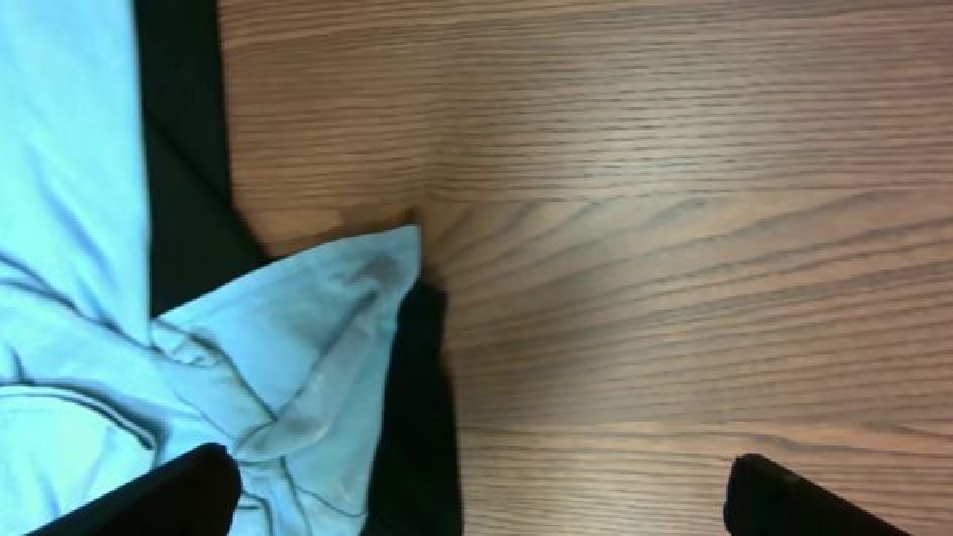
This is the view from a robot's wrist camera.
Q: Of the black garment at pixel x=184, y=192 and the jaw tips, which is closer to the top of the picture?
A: The black garment at pixel x=184, y=192 is nearer the top of the picture than the jaw tips.
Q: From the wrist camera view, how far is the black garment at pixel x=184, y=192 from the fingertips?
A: That's about 9.6 inches.
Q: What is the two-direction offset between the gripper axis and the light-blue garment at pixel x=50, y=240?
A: You'd move 9.1 inches left and 1.0 inches down.
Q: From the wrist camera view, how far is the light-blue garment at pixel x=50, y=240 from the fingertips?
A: That's about 11.7 inches.
